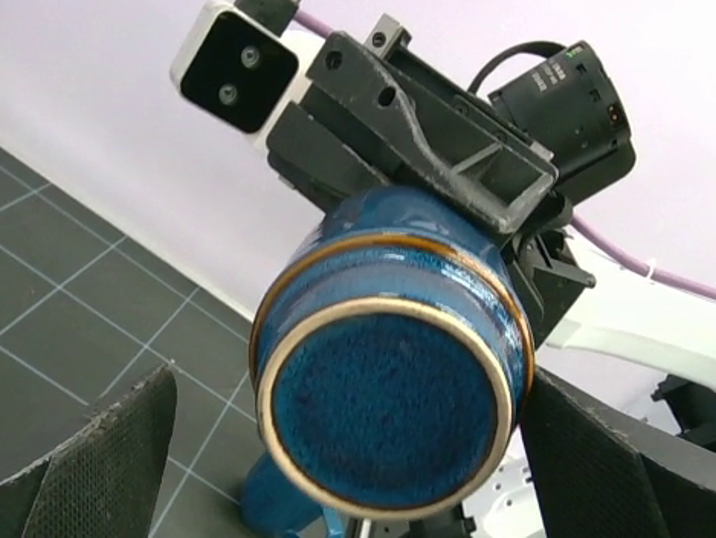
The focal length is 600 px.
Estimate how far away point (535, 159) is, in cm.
21.5
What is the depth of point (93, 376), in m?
0.582
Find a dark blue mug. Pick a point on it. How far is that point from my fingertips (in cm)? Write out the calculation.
Where the fingertips would meet: pixel (345, 382), depth ≈ 14.9 cm
Dark blue mug: pixel (393, 344), depth ≈ 10.9 cm
Ahead = object depth − fingertip depth = 10.9 − 14.9 = -4.0 cm
Right of the fingertips ≈ 1.0 cm
Down from the fingertips ≈ -1.2 cm
Distance = √(ahead² + right² + down²) = √((-4.0)² + 1.0² + (-1.2)²) = 4.3 cm
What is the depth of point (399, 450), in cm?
11.7
